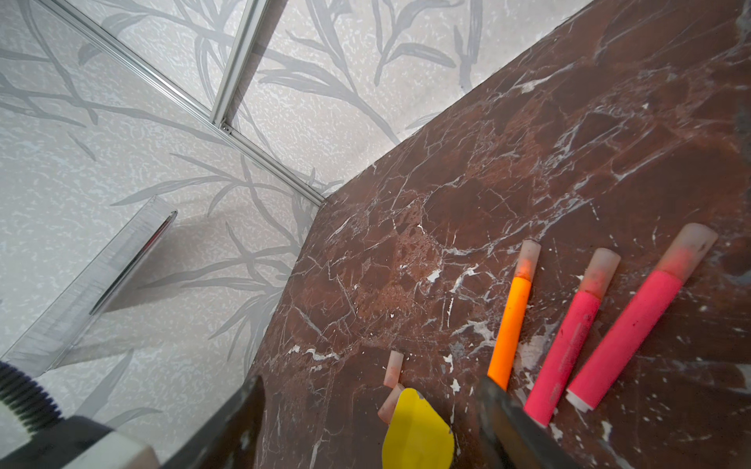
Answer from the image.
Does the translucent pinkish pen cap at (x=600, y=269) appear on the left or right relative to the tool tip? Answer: Right!
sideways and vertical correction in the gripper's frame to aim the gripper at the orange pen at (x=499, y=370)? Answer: The alignment correction needed for the orange pen at (x=499, y=370) in the end effector's frame is 11.1 cm to the right and 10.0 cm down.
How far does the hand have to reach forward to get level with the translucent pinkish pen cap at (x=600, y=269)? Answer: The translucent pinkish pen cap at (x=600, y=269) is 10.1 cm ahead.
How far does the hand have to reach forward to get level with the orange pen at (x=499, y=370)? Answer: 8.3 cm forward.
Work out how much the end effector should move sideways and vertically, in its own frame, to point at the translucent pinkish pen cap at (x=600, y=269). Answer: The alignment correction needed for the translucent pinkish pen cap at (x=600, y=269) in gripper coordinates is 17.7 cm to the right and 2.1 cm down.
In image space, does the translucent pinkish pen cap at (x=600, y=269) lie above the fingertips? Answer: Yes.
